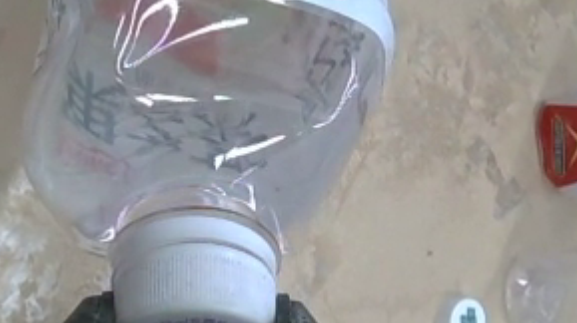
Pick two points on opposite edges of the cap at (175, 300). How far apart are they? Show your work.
Actual size: about 2.7 cm
Opposite edges: (114, 300), (274, 300)
Apparent size = 274 - 114 = 160 px
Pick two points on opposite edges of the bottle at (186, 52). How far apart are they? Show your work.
Actual size: about 6.7 cm
Opposite edges: (46, 28), (381, 86)
Apparent size = sqrt((381 - 46)^2 + (86 - 28)^2) = 340 px
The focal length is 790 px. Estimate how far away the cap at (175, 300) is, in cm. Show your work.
Depth = focal length * actual size / apparent size = 790 * 2.7 / 160 = 13.3 cm
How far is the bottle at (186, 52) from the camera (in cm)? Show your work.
Depth = focal length * actual size / apparent size = 790 * 6.7 / 340 = 15.6 cm
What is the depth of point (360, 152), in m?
0.44
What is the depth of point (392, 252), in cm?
45.1
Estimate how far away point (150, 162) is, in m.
0.14
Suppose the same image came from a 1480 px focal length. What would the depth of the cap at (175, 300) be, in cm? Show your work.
Depth = focal length * actual size / apparent size = 1480 * 2.7 / 160 = 25.0 cm
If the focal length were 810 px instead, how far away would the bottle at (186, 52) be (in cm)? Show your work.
Depth = focal length * actual size / apparent size = 810 * 6.7 / 340 = 16.0 cm
